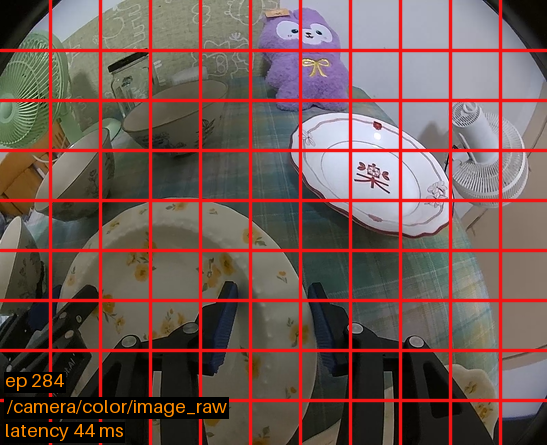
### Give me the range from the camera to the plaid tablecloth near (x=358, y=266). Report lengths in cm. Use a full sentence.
The camera is separated from the plaid tablecloth near (x=358, y=266) by 15 centimetres.

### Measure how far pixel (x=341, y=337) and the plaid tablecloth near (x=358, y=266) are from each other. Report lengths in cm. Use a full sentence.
A string stretched from pixel (x=341, y=337) to the plaid tablecloth near (x=358, y=266) would measure 9 centimetres.

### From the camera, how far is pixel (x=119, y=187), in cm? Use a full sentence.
The distance between the lens and pixel (x=119, y=187) is 21 centimetres.

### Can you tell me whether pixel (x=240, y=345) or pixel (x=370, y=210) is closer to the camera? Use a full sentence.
Checking pixel (x=240, y=345) against pixel (x=370, y=210), the one with less depth is pixel (x=240, y=345).

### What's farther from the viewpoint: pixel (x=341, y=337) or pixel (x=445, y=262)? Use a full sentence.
Depth comparison of pixel (x=341, y=337) and pixel (x=445, y=262): the farther is pixel (x=445, y=262).

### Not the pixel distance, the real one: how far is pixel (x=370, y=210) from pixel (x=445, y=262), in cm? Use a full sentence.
A straight line from pixel (x=370, y=210) to pixel (x=445, y=262) would be 9 centimetres long.

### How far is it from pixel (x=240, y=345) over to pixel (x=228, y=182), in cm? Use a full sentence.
The actual distance between pixel (x=240, y=345) and pixel (x=228, y=182) is close to 15 centimetres.

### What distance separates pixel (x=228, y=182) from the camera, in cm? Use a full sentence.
In this image, the depth of pixel (x=228, y=182) is roughly 20 centimetres.

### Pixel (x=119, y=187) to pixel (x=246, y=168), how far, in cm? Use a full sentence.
The distance separating pixel (x=119, y=187) and pixel (x=246, y=168) is roughly 17 centimetres.

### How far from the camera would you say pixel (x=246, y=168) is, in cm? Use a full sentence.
The estimated depth of pixel (x=246, y=168) from the camera is 21 centimetres.

